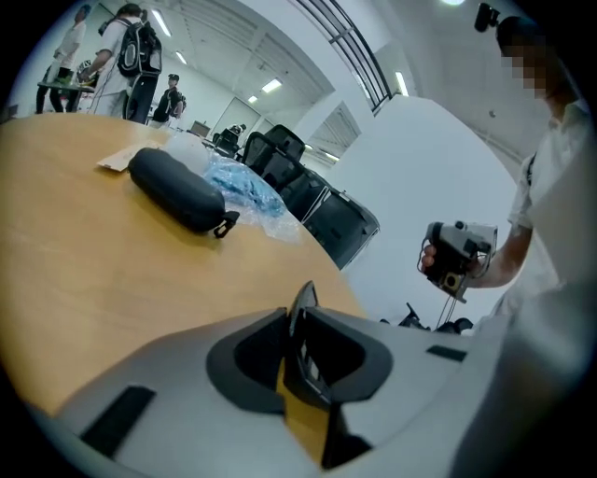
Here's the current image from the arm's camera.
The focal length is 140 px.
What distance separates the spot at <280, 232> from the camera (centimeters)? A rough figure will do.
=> The spot at <280, 232> sits about 33 centimeters away.
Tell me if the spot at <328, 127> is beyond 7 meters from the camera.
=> No
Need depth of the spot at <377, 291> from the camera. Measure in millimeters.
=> Its depth is about 1654 millimeters.
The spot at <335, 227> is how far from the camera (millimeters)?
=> Roughly 1228 millimeters from the viewpoint.
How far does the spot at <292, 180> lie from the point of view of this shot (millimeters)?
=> Approximately 1160 millimeters.
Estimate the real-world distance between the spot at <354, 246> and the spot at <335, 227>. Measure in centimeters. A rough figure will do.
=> About 26 centimeters.
